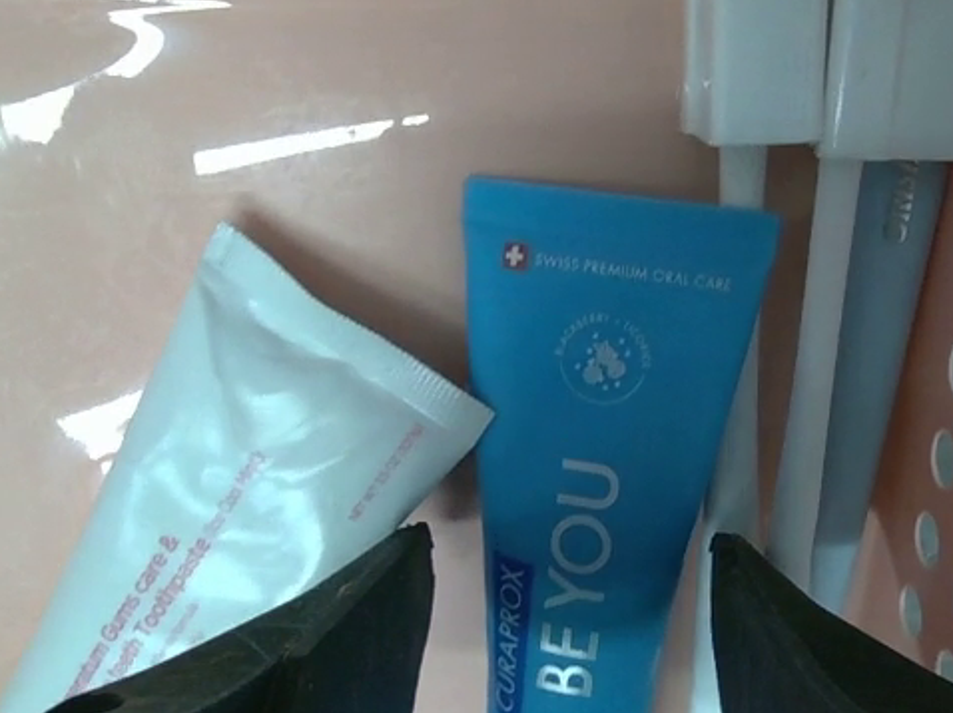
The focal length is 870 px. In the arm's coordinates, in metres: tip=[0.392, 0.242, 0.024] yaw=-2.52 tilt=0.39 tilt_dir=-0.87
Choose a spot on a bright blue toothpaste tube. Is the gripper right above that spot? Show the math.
Bright blue toothpaste tube: at (605, 562)
Where the gripper would land: (566, 546)
Gap right in the image ≈ 0.006 m
Gap up in the image ≈ 0.005 m
Image right, in the arm's axes = (cos(yaw), sin(yaw)) = (cos(-2.52), sin(-2.52)) = (-0.813, -0.582)
Image up, in the arm's axes = (-sin(yaw), cos(yaw)) = (0.582, -0.813)
Move = gap right × image right + gap up × image up = 0.006 × (-0.813, -0.582) + 0.005 × (0.582, -0.813) = (-0.002, -0.008) m
New position = tip + move = (0.392, 0.242) + (-0.002, -0.008) = (0.390, 0.234) m
Length of the move = √((-0.002)² + (-0.008)²) = 0.008 m
Lined up (within 0.02 m)? 0.008 < 0.02, so yes
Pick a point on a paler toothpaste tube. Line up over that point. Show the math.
Paler toothpaste tube: at (218, 502)
Where the gripper would land: (566, 546)
Gap right in the image ≈ -0.055 m
Gap up in the image ≈ 0.013 m
Image right, in the arm's axes = (cos(yaw), sin(yaw)) = (cos(-2.52), sin(-2.52)) = (-0.813, -0.582)
Image up, in the arm's axes = (-sin(yaw), cos(yaw)) = (0.582, -0.813)
Move = gap right × image right + gap up × image up = -0.055 × (-0.813, -0.582) + 0.013 × (0.582, -0.813) = (0.052, 0.021) m
New position = tip + move = (0.392, 0.242) + (0.052, 0.021) = (0.444, 0.263) m
Length of the move = √(0.052² + 0.021²) = 0.056 m
Lined up to begin with (within 0.02 m)? 0.056 ≥ 0.02, so no
